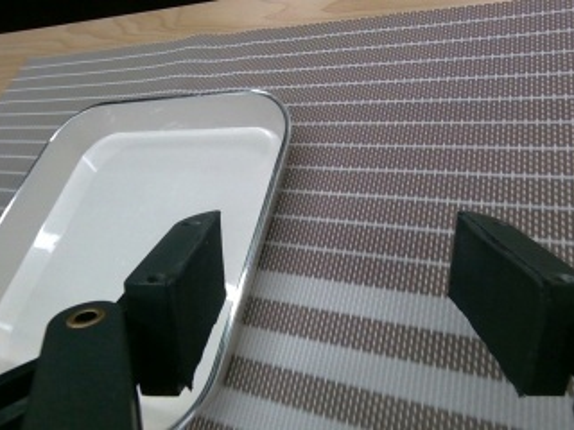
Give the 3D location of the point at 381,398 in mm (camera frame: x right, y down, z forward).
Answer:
(30, 58, 121)

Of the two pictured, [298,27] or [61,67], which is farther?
[61,67]

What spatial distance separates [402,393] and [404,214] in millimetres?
63

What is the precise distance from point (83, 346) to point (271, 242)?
0.105 m

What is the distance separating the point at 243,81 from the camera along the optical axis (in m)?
0.221

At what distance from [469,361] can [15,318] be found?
0.206 m

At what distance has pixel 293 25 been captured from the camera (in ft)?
0.756

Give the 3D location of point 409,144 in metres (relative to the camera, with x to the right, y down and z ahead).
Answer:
(0.052, -0.030, 0.162)

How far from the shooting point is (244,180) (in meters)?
0.185

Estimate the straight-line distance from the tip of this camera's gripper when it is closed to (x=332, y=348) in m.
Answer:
0.046

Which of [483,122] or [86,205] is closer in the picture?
[483,122]

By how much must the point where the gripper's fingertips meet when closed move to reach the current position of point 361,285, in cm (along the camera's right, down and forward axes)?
(1.3, 1.9, 2.9)

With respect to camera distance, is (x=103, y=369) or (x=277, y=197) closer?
(x=103, y=369)

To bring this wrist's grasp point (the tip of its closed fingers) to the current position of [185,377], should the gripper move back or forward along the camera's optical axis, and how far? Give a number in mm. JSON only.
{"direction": "back", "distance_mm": 38}

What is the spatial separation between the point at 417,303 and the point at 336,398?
0.135 ft

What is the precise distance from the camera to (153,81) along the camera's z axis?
0.255 meters

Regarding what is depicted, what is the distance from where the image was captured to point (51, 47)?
335 mm

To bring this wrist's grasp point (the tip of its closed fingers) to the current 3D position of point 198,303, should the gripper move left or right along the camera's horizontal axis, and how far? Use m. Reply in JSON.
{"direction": "left", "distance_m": 0.032}

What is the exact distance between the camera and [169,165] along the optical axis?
20.9cm

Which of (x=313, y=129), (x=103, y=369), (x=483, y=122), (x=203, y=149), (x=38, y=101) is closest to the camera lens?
(x=103, y=369)

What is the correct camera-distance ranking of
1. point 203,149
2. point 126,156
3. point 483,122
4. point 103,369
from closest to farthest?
point 103,369 → point 483,122 → point 203,149 → point 126,156

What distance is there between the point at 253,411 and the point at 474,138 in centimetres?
13.2

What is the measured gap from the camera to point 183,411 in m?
0.142

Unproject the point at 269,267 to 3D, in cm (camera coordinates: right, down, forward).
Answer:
(-0.7, 2.1, 15.8)

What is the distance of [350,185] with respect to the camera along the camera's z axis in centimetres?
16.3

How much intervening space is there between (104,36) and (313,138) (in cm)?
22.6

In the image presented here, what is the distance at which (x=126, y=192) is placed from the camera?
211mm
